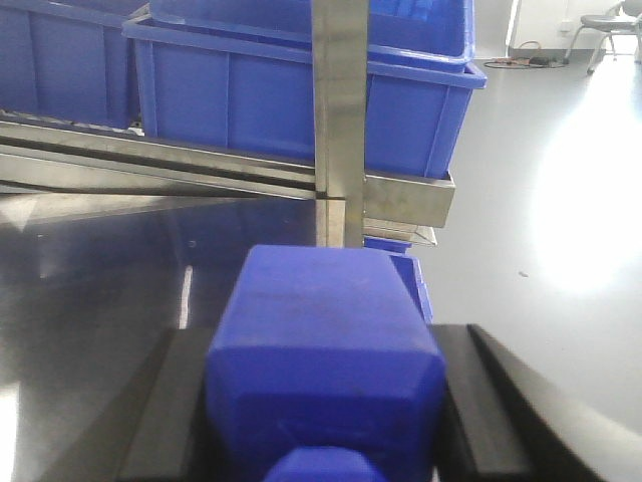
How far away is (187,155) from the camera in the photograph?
0.690 meters

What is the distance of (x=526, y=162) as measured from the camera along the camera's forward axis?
2.588m

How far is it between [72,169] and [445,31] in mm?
599

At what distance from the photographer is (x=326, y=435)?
0.078 meters

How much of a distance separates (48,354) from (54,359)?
0.033 feet

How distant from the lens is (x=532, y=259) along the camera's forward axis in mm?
1800

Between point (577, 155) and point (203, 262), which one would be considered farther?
point (577, 155)

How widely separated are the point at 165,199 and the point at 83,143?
0.144 metres

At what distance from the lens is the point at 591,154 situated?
8.707 ft

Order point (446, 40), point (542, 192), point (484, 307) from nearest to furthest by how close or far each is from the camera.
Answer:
point (446, 40)
point (484, 307)
point (542, 192)

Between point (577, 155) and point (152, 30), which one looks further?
point (577, 155)

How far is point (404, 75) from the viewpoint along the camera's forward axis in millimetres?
640

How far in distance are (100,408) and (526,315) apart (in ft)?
4.666

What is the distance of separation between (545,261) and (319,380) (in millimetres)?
1894

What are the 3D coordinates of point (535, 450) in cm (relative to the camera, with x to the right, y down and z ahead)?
(3.1, 3.3, 7.2)

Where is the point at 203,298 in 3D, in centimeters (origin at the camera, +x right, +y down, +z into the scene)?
(-11.2, 7.2, 47.8)

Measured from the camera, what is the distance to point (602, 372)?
4.360 feet

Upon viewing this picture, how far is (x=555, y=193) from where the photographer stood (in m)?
2.264

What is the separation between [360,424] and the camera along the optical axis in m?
0.078

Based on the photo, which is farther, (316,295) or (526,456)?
(316,295)

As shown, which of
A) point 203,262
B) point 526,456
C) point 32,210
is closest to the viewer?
point 526,456

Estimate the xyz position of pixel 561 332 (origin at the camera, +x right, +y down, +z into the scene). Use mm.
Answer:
(708, 320, 1465)

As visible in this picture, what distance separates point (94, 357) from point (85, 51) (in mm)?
488
